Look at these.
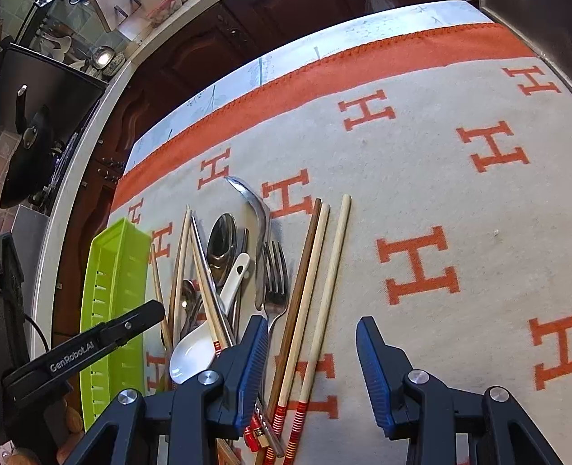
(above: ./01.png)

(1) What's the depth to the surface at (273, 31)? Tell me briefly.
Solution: About 0.682 metres from the camera.
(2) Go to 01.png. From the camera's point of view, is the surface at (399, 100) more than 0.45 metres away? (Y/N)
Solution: N
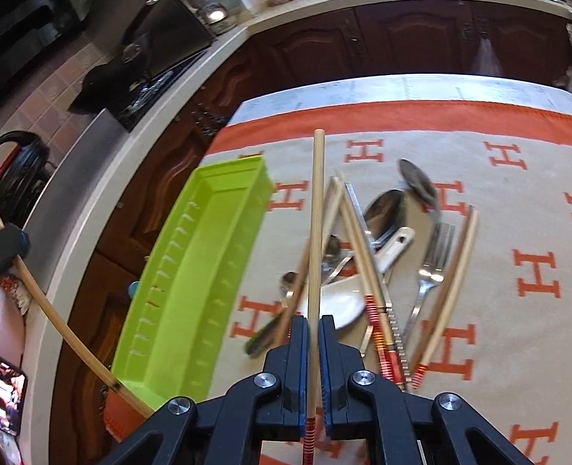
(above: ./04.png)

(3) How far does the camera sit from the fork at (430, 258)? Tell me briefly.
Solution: 0.216 metres or so.
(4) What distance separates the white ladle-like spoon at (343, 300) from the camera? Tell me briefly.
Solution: Estimated at 0.222 metres.
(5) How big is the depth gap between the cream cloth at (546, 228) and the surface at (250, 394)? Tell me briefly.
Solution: That's about 0.109 metres.
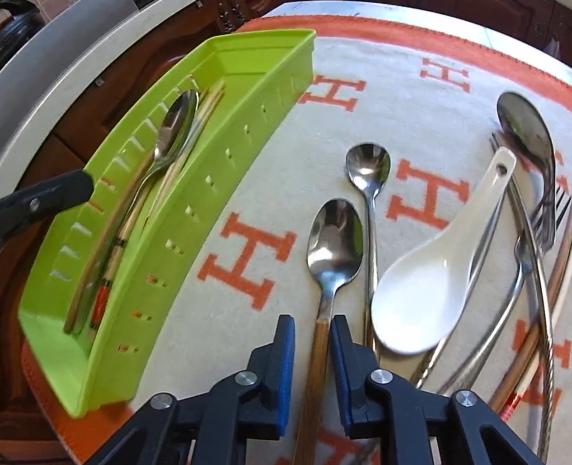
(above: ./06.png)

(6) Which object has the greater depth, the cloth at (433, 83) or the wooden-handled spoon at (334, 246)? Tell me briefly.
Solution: The cloth sits farther back.
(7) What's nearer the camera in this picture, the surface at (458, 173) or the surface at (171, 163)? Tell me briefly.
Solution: The surface at (458, 173) is closer to the camera.
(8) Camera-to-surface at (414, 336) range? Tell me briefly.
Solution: 0.102 metres, roughly.
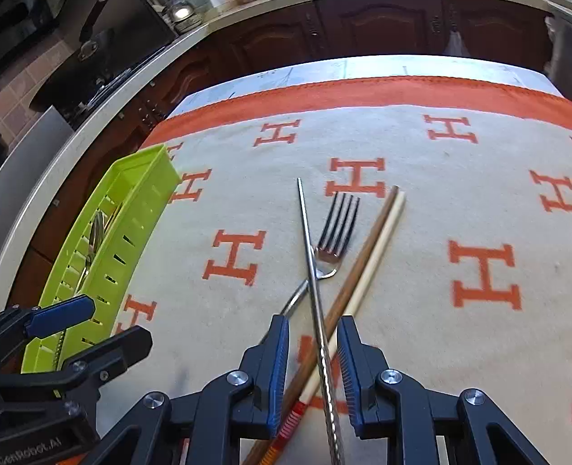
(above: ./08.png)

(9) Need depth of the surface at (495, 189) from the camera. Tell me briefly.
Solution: Looks like 0.162 metres.
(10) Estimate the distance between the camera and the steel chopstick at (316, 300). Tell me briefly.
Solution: It's roughly 0.160 metres from the lens.
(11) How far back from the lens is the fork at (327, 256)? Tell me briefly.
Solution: The camera is 0.178 metres from the fork at (327, 256).
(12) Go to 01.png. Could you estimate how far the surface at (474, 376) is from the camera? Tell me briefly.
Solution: The camera is 0.117 metres from the surface at (474, 376).
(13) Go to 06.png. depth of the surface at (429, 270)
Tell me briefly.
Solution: About 0.120 metres from the camera.
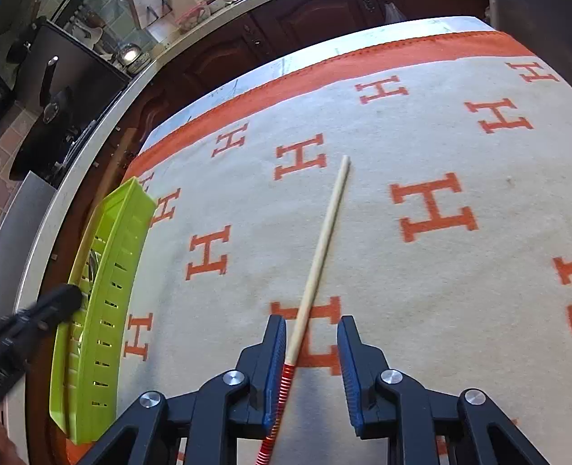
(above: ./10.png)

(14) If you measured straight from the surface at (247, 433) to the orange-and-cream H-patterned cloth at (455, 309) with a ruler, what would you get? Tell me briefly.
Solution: It's about 0.114 metres.
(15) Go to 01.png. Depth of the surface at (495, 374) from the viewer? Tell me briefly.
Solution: 0.110 metres.
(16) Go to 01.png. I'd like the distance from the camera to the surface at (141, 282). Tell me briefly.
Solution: 0.296 metres.
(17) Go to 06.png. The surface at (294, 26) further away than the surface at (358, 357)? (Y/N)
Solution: Y
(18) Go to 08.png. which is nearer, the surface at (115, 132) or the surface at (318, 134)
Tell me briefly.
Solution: the surface at (318, 134)
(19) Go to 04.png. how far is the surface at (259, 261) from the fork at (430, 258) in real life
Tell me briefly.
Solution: My estimate is 0.172 metres.
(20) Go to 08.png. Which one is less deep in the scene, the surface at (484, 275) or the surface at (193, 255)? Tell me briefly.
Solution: The surface at (484, 275), by the look of it.
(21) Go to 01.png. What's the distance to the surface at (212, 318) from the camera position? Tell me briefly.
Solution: 0.211 metres.
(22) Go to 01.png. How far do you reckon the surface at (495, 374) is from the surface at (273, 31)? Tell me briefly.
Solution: roughly 0.913 metres
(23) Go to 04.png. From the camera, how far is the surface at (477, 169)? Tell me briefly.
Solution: About 0.243 metres from the camera.
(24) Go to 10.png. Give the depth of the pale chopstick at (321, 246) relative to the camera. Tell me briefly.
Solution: The depth is 0.174 metres.
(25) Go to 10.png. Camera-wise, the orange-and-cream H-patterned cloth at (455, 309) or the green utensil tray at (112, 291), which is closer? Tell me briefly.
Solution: The orange-and-cream H-patterned cloth, by the look of it.
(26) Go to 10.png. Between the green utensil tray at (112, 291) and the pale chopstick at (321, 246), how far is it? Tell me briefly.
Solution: roughly 0.217 metres
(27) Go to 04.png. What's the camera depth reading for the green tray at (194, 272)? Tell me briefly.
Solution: The camera is 0.324 metres from the green tray at (194, 272).
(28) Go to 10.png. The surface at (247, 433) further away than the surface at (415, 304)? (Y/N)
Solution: N
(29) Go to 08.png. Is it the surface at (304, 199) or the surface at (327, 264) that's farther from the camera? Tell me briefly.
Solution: Probably the surface at (304, 199).
